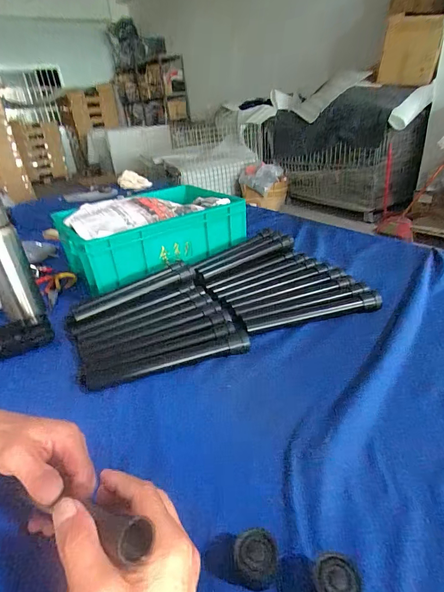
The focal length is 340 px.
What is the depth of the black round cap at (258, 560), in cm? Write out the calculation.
Edge pixels: (256, 528), (256, 591)
True span ≈ 5.3 cm
Span in the image = 591 - 528 = 63 px
Distance = focal length * true span / span in the image = 340 * 5.3 / 63 = 28.6 cm
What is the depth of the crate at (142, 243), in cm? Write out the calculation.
Edge pixels: (65, 255), (246, 214)
True span ≈ 46.5 cm
Span in the image = sqrt((246 - 65)^2 + (255 - 214)^2) = 186 px
Distance = focal length * true span / span in the image = 340 * 46.5 / 186 = 85.0 cm
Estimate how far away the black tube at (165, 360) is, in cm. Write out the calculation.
Edge pixels: (82, 383), (249, 339)
True span ≈ 26.7 cm
Span in the image = sqrt((249 - 82)^2 + (383 - 339)^2) = 173 px
Distance = focal length * true span / span in the image = 340 * 26.7 / 173 = 52.5 cm
